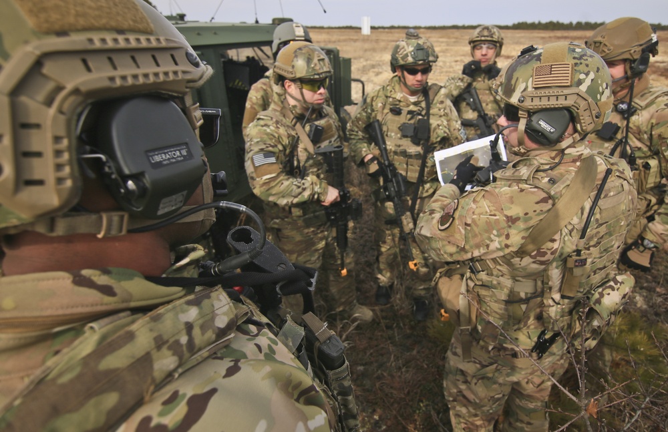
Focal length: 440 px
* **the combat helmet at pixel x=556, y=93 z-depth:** 103.8 centimetres
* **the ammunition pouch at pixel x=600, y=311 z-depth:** 112.3 centimetres
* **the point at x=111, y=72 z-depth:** 53.1 centimetres
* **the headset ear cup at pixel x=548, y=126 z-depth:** 104.7 centimetres
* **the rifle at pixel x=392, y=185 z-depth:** 204.3 centimetres
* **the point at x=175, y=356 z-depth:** 54.3 centimetres
